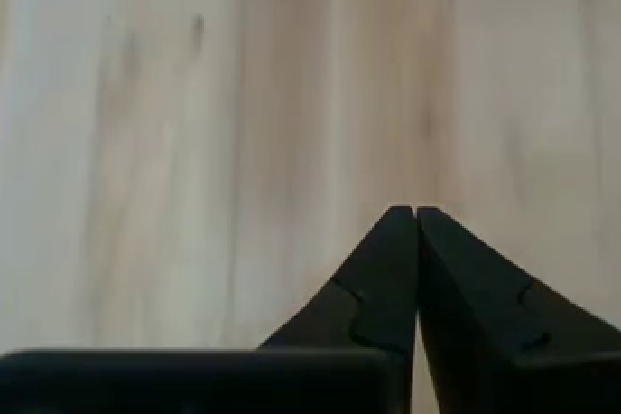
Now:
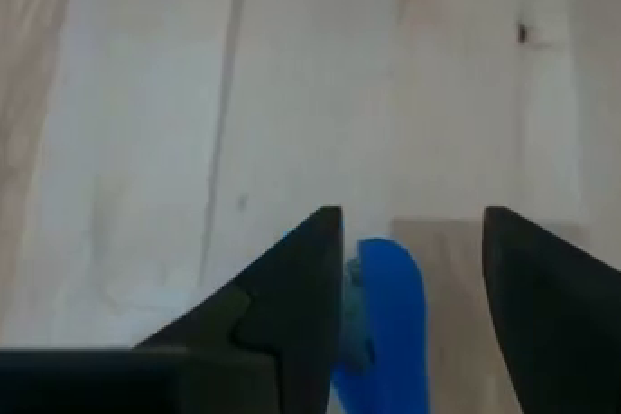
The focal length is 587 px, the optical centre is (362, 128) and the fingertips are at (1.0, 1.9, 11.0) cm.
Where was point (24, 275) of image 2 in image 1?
[466, 195]
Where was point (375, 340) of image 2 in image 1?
out of view
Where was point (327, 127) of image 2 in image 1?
out of view
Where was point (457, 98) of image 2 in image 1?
out of view
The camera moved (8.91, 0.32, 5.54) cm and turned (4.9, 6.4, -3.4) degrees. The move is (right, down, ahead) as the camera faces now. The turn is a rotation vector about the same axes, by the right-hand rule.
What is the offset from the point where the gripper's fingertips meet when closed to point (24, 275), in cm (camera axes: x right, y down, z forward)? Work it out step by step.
Match in image 1: (466, 195)
Lens distortion: small
Without the rotation = (466, 195) rotated by (-4.9, -6.4, 3.4) degrees = (395, 249)
Shift in x = 395 - 24 = 371 px
Pixels from centre = 395 - 362 = 33 px
Depth = (focal length · move right - pixels from centre · move ahead) / shift = (587 · 8.91 - 33 · 5.54) / 371 = (5230.17 - 182.82) / 371 = 5047.35 / 371 = 13.6 cm
Right of the camera = (x - centre x) · depth / focal length = (24 - 362) · 13.6 / 587 = -7.8 cm
Down from the camera = (y - centre y) · depth / focal length = (275 - 128) · 13.6 / 587 = 3.4 cm
From the fingertips = (right, down, depth) - fingertips = (-7.8, 3.4, 13.6) - (1.0, 1.9, 11.0) = (-8.8, 1.5, 2.6) cm
If I closed now, would that point be between the fingertips? no
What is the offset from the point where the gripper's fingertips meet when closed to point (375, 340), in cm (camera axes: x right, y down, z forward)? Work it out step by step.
Match in image 1: out of view, so can't triangulate
Depth ≈ 11.7 cm
Right of the camera = (x - centre x) · depth / focal length = (375 - 362) · 11.7 / 587 = 0.3 cm
Down from the camera = (y - centre y) · depth / focal length = (340 - 128) · 11.7 / 587 = 4.2 cm
From the fingertips = (right, down, depth) - fingertips = (0.3, 4.2, 11.7) - (1.0, 1.9, 11.0) = (-0.7, 2.3, 0.7) cm
If I closed now, would that point be between the fingertips? no
